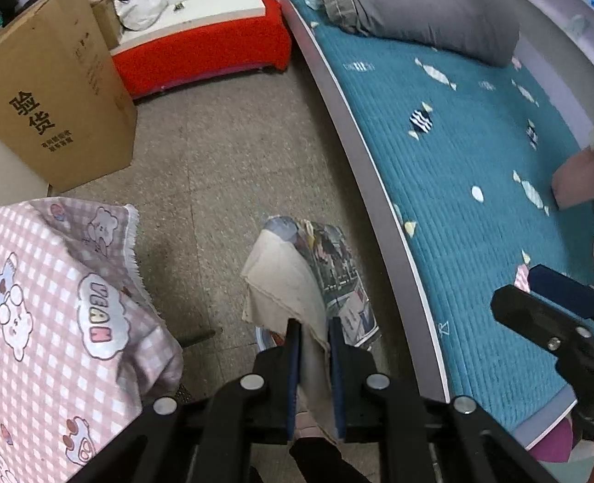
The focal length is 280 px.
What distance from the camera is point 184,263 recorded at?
0.940 m

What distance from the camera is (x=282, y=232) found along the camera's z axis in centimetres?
13.5

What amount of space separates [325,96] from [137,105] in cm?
99.7

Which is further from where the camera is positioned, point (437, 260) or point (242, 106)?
point (242, 106)

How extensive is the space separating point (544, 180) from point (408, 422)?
1.039 metres

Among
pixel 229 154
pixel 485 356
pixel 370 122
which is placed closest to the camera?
pixel 485 356

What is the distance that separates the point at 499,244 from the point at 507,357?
276 millimetres

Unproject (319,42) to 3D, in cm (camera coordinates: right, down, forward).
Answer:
(6.6, -68.0, 78.9)

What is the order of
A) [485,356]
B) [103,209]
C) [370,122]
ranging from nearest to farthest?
[103,209] → [485,356] → [370,122]

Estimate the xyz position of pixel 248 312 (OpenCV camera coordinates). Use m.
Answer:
(-0.024, 0.034, 0.132)

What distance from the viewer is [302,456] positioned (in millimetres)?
604

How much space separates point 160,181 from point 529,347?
1356 mm

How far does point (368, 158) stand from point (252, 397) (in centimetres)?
66.6

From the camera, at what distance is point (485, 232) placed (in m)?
0.571

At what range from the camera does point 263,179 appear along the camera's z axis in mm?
1063

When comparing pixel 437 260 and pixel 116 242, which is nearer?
pixel 116 242

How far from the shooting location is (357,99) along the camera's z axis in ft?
2.240

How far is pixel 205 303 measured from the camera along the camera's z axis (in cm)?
90.2

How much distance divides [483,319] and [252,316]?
0.580 meters

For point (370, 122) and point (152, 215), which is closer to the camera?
point (370, 122)

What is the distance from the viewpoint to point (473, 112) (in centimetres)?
71.9

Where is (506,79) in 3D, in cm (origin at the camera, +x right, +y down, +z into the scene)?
(91.6, -74.2, 84.1)

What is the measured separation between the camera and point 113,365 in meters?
0.196
